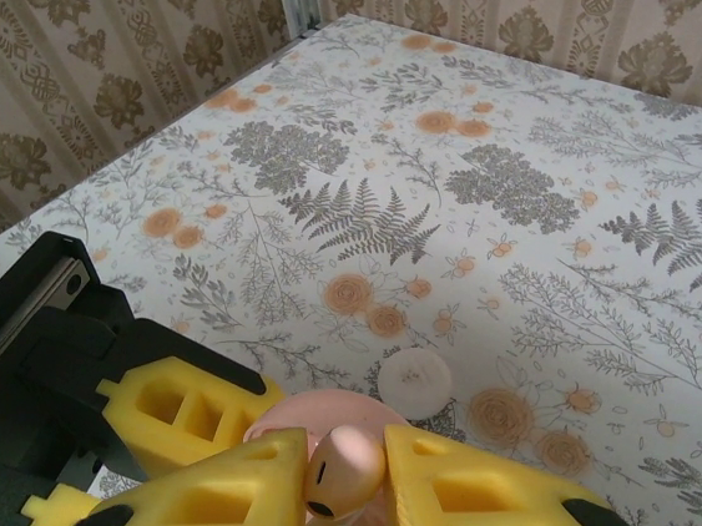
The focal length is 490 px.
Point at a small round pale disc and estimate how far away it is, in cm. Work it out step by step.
Position in the image: (415, 380)
Endpoints: (378, 384), (451, 384)
Size in pixels = 451 - 378 = 73 px
Physical size ~ 4.9 cm
Distance = focal length * physical size / size in pixels = 490 * 4.9 / 73 = 32.9 cm
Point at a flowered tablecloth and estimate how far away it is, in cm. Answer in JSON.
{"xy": [536, 151], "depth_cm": 47.2}
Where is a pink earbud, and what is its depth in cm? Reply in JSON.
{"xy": [342, 471], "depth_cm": 8.1}
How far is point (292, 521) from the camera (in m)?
0.068
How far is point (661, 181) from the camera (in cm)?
42.4
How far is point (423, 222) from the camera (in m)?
0.436
